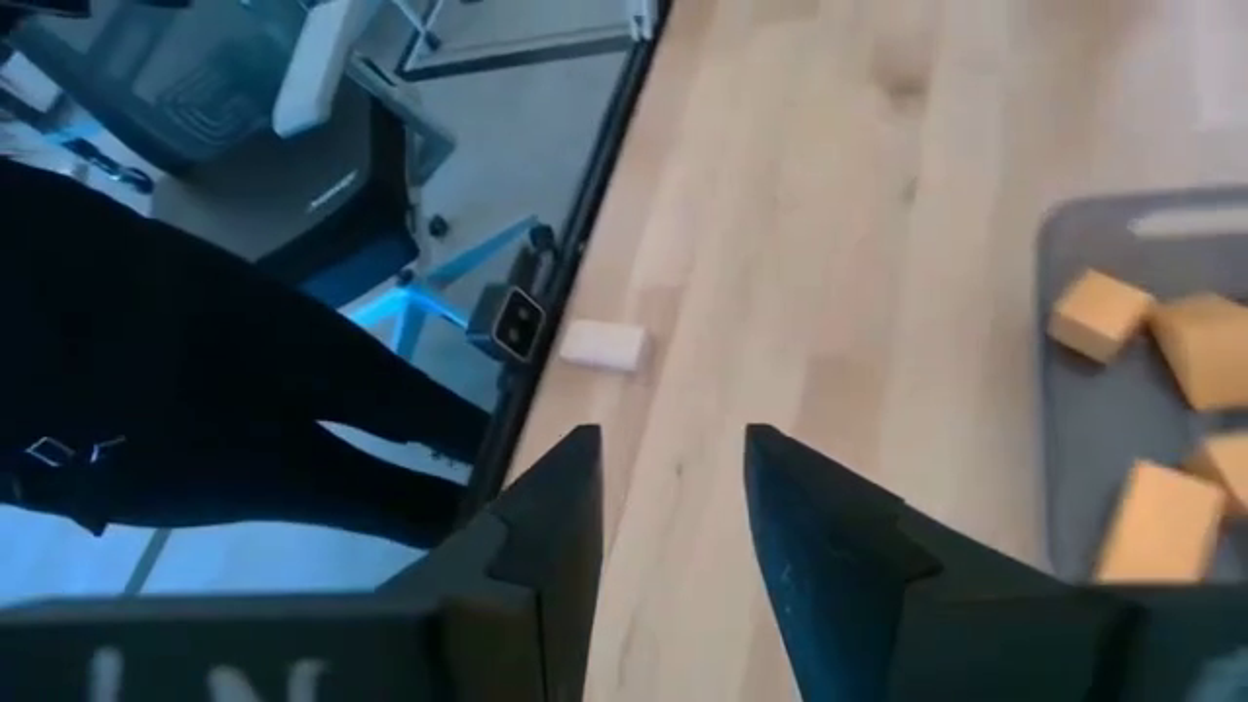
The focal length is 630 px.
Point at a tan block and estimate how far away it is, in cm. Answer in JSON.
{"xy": [1100, 316], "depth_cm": 30.5}
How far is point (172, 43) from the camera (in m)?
1.229
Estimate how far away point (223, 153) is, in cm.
129.9
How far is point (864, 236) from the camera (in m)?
0.413
